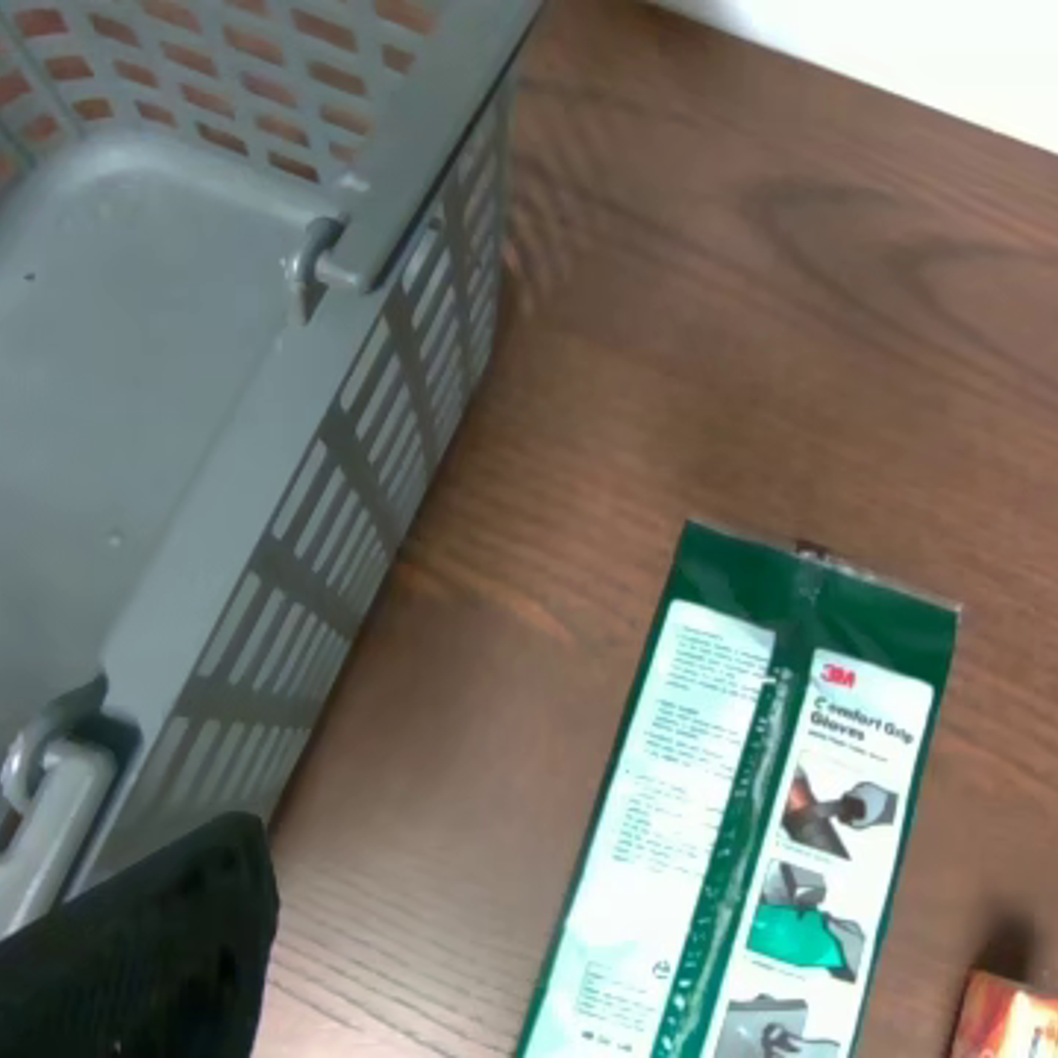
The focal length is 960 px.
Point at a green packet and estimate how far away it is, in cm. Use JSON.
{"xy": [721, 936], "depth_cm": 40.3}
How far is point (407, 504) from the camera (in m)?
0.381
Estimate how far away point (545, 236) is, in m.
0.493
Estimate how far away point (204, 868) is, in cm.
8.5
